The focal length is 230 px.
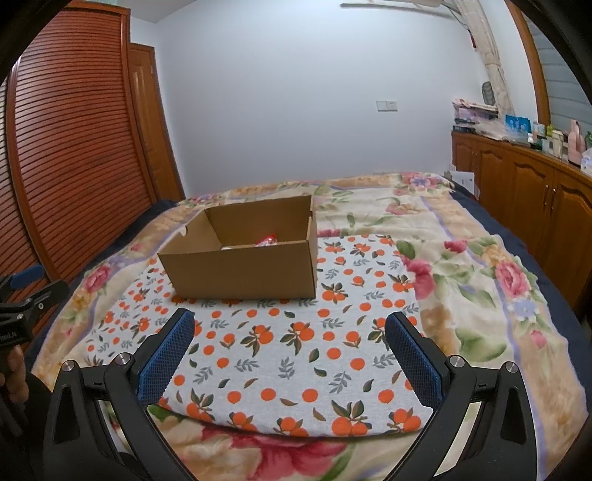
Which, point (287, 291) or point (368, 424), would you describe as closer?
point (368, 424)

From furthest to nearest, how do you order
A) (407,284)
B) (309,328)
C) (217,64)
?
(217,64) > (407,284) > (309,328)

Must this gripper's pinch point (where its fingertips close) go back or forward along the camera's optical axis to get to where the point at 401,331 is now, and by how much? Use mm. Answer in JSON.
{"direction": "back", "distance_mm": 38}

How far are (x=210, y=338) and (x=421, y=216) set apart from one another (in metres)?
0.715

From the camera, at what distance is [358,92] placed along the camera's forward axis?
146.9 centimetres

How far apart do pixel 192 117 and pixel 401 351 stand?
227.7cm

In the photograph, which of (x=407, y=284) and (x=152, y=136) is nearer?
(x=407, y=284)

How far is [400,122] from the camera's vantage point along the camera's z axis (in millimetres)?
1524

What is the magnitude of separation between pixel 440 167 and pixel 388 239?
1.681 meters

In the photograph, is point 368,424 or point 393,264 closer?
point 368,424

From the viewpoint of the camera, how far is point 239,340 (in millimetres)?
359

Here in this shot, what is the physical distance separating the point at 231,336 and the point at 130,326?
26.5 centimetres

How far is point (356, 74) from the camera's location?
4.559 ft

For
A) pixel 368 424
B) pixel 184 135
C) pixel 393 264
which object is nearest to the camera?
pixel 368 424

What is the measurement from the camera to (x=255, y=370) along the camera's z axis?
302 millimetres

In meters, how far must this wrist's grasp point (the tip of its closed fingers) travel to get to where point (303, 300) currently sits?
0.302

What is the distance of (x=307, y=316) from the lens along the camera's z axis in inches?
15.23

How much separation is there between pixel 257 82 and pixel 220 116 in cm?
44.8

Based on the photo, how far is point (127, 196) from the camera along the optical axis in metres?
0.883

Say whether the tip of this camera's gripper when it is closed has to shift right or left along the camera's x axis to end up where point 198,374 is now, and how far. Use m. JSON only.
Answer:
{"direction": "left", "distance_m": 0.147}

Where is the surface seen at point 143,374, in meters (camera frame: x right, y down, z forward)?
(-0.052, 0.046, 0.059)

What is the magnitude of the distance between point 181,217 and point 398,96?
181.8cm

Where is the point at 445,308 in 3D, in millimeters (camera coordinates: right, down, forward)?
(282, 114, 332)

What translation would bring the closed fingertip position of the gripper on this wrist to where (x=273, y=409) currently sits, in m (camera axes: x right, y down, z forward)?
(-0.022, 0.179, 0.114)

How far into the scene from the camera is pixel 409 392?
22.4cm

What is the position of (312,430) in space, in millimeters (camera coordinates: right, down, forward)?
(27, 226, 210)

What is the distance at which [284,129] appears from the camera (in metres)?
1.732
